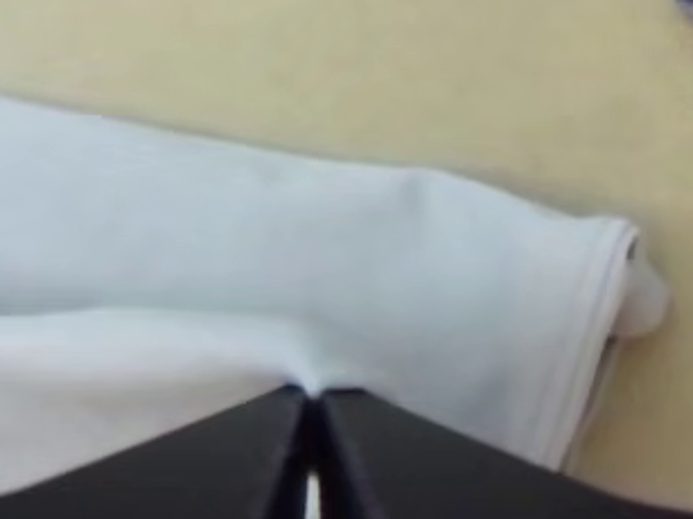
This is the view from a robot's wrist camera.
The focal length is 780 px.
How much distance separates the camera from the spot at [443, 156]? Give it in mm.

269 millimeters

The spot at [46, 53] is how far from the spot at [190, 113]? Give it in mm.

84 millimeters

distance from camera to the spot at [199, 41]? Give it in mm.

304 millimeters

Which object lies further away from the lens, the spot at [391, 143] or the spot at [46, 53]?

the spot at [46, 53]

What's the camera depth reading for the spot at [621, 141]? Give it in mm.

258 millimeters

